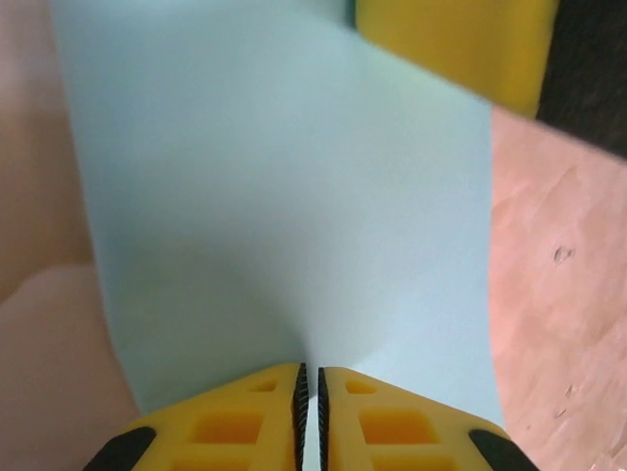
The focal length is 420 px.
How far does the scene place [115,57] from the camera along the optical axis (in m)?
0.061

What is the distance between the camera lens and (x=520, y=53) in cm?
5.2

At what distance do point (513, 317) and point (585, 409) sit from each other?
0.315ft

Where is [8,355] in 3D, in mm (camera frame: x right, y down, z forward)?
(-46, 18, 62)

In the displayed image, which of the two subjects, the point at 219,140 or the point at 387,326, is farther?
the point at 387,326

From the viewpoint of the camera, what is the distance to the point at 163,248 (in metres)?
0.071

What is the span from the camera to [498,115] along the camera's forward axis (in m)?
0.111

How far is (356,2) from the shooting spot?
0.077 m

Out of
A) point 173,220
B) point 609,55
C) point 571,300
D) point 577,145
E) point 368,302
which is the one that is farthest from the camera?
point 571,300

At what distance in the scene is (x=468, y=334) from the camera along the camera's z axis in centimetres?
12.7

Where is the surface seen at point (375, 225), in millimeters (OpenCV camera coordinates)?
(14, -2, 96)

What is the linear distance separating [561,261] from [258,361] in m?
0.117

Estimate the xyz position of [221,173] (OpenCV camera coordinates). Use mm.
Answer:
(-16, -11, 74)

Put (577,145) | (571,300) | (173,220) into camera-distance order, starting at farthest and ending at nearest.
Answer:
(571,300) > (577,145) > (173,220)

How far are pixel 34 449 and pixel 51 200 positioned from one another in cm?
4.1

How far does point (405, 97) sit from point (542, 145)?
5.9 cm

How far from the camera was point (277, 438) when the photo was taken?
62mm

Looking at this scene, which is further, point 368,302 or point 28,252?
point 368,302

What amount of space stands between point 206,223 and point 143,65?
0.089ft

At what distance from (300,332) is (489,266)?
6.5cm

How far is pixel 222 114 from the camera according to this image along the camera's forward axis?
0.071 m

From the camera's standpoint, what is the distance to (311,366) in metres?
0.096

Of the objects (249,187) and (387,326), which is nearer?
(249,187)
